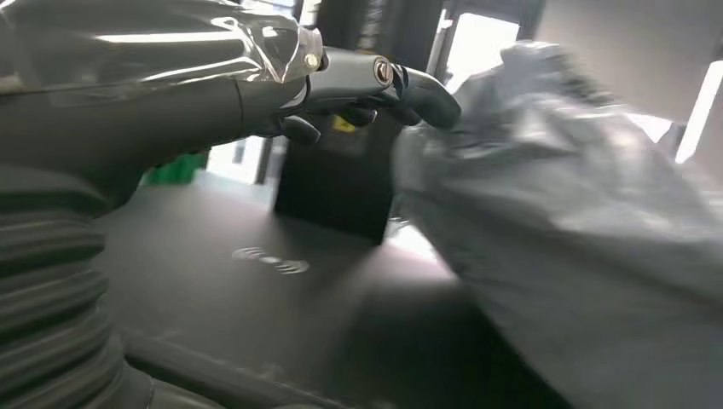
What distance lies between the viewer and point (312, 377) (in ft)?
0.534

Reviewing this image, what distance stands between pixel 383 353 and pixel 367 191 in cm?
26.2

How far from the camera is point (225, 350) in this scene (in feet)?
0.544

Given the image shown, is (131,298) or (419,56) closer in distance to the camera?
(131,298)

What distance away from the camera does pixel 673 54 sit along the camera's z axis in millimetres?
2657

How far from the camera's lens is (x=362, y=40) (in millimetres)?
422

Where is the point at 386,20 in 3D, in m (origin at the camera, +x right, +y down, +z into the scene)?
(0.027, -0.214, 0.415)

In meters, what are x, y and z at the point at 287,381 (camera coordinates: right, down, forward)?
(-0.032, 0.074, 0.156)

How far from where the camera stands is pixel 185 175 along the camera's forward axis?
0.536 m

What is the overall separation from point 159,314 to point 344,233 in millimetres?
281

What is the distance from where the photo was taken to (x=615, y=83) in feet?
9.087

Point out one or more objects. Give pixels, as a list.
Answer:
- package (581,230)

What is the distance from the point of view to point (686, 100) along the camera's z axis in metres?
2.657

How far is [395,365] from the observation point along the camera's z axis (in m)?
0.187

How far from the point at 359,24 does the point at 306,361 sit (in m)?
0.378

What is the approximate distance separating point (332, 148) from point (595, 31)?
322.2 centimetres

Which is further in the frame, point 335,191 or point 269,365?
point 335,191
